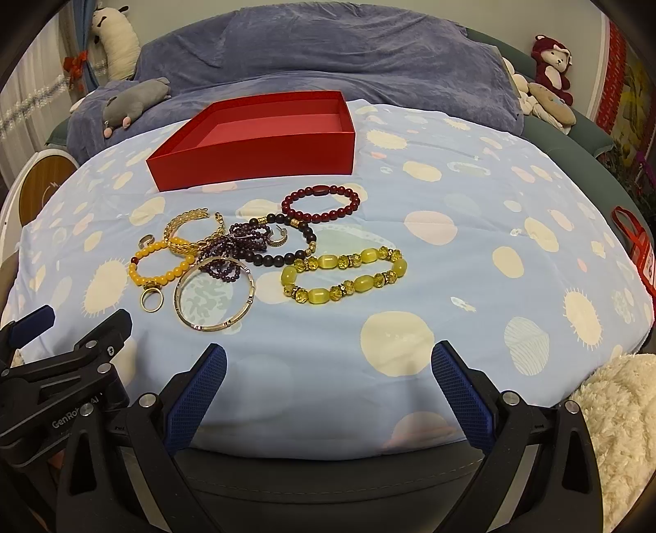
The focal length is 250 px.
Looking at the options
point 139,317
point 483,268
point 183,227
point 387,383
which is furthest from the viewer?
point 183,227

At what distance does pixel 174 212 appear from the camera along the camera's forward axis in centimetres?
22.7

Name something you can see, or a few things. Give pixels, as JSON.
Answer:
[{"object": "thin gold bangle", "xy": [214, 293]}, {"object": "dark red bead bracelet", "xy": [321, 204]}, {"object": "yellow-green bead bracelet", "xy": [345, 275]}, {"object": "fluffy white cushion", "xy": [615, 414]}, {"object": "empty red box", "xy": [263, 135]}]

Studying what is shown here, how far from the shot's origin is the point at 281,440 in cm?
11.2

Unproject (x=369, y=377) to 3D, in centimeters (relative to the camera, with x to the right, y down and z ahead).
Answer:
(2.2, 5.7, 13.3)

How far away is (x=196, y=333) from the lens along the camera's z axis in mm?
148

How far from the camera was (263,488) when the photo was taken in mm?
96

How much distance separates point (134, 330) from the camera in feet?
0.48

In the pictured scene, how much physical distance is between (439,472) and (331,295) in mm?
129

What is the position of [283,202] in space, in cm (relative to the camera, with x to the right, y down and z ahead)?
(-4.1, -6.6, 22.1)

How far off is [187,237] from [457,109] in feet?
3.62

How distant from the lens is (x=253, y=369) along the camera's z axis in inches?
5.35

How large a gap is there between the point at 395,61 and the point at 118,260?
138.8 centimetres

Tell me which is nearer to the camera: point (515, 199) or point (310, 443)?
point (310, 443)

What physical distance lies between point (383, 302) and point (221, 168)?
0.714 feet

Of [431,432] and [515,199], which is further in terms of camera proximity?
[515,199]

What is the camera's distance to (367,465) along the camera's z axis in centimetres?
10.6

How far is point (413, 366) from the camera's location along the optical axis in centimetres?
13.6
